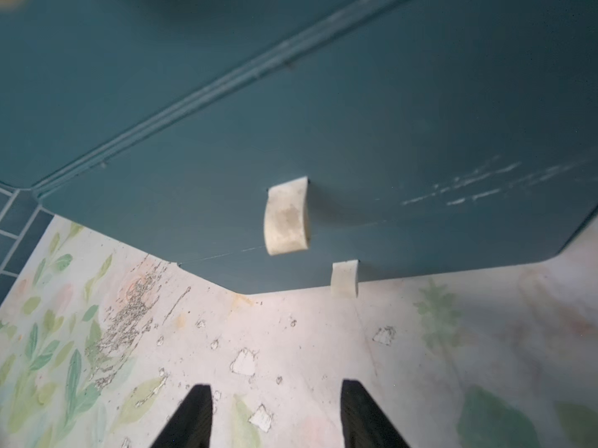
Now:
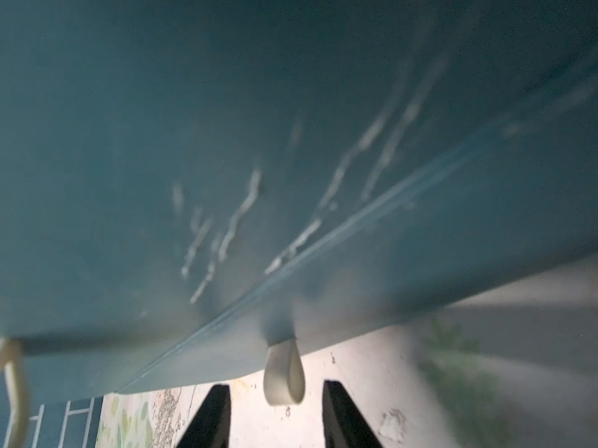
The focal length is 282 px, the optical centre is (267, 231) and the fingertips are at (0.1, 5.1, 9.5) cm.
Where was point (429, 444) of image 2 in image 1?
[408, 346]
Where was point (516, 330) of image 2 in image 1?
[477, 292]
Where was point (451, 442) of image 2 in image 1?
[423, 345]
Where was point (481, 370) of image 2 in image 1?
[452, 309]
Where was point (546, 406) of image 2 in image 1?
[482, 329]
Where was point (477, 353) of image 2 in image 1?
[452, 301]
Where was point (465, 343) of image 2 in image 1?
[447, 294]
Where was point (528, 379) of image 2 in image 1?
[477, 315]
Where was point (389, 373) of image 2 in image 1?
[390, 305]
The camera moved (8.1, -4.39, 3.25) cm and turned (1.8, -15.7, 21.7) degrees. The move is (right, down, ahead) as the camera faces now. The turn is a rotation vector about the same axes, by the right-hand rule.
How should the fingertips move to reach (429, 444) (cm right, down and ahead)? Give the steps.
Match in image 1: (408, 346)
Lens distortion: small
Without the rotation = (408, 346) rotated by (-1.8, 15.7, -21.7) degrees = (571, 292)
Disparity in y = 292 − 444 = -152 px
Pixels from centre = 292 − 231 = 61 px
Depth = (focal length × move down − pixels from centre × move ahead) ÷ disparity = (282 × (-4.39) − 61 × 3.25) ÷ (-152) = (-1237.98 − 198.25) ÷ (-152) = -1436.23 ÷ (-152) = 9.4 cm
Right of the camera ≈ 5.4 cm
Down from the camera ≈ 6.7 cm
From the fingertips = (right, down, depth) − fingertips = (5.4, 6.7, 9.4) − (0.1, 5.1, 9.5) = (5.3, 1.6, -0.1) cm
If I closed now, would that point be between the fingertips? no
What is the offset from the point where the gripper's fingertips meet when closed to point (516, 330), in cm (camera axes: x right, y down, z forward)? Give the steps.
Match in image 1: (477, 292)
Lens distortion: small
Without the rotation = (477, 292) rotated by (-1.8, 15.7, -21.7) degrees = (646, 196)
Disparity in y = 196 − 330 = -134 px
Pixels from centre = 196 − 231 = -35 px
Depth = (focal length × move down − pixels from centre × move ahead) ÷ disparity = (282 × (-4.39) − (-35) × 3.25) ÷ (-134) = (-1237.98 − (-113.75)) ÷ (-134) = -1124.23 ÷ (-134) = 8.4 cm
Right of the camera ≈ 7.4 cm
Down from the camera ≈ 2.7 cm
From the fingertips = (right, down, depth) − fingertips = (7.4, 2.7, 8.4) − (0.1, 5.1, 9.5) = (7.3, -2.4, -1.1) cm
If I closed now, would that point be between the fingertips? no
